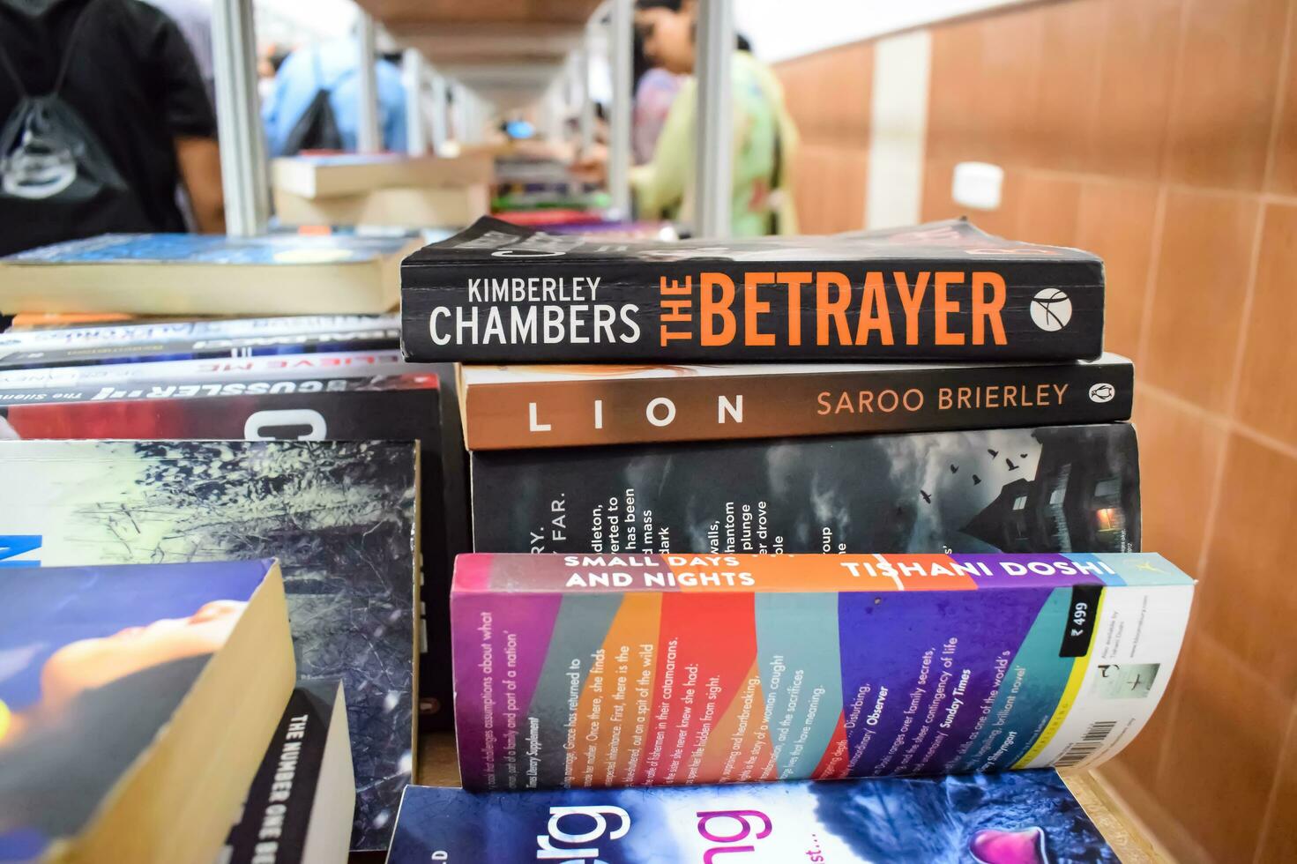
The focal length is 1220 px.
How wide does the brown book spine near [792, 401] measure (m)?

Around 0.016 metres

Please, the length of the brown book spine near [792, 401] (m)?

Around 0.190 metres

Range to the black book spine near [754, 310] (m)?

Around 0.354 metres

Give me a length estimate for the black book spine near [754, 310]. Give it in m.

Around 0.203 metres

